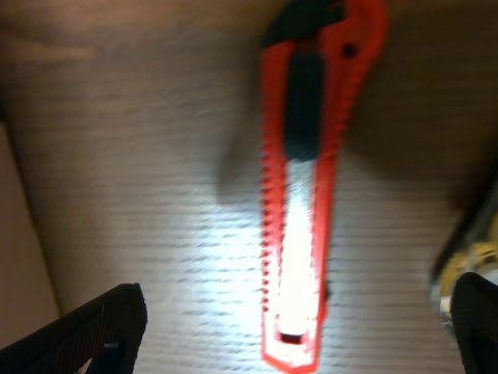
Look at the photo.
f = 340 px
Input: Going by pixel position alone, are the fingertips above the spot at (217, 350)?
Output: Yes
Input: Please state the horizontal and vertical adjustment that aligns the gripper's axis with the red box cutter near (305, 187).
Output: Right by 0.7 centimeters, then up by 2.0 centimeters
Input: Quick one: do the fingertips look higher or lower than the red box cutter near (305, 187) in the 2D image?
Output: Lower
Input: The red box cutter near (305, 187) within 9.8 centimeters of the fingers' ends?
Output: Yes
